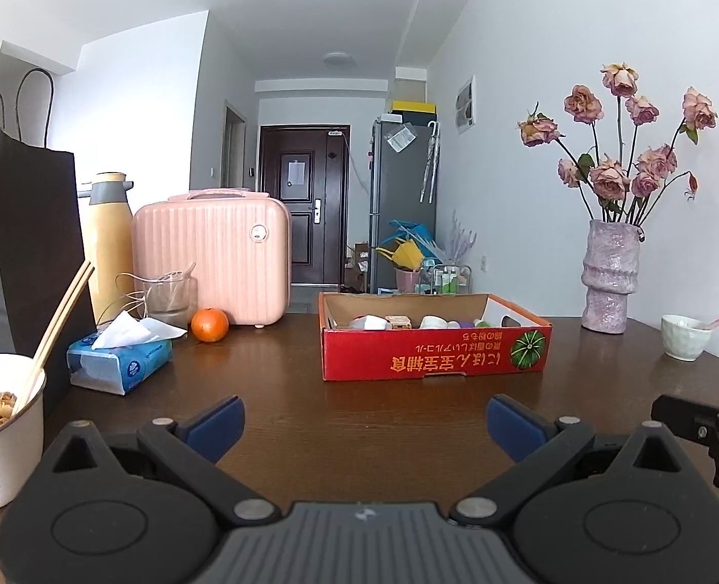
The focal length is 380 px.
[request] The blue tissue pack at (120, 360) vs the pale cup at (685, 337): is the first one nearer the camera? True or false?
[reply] true
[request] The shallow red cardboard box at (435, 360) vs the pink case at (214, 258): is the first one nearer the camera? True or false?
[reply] true
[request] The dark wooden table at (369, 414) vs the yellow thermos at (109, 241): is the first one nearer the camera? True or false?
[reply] true
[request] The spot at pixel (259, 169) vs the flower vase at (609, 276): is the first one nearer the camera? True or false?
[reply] false
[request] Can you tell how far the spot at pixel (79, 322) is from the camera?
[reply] 44.3 cm or so.
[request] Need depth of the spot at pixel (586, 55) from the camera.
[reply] 96.6 cm.
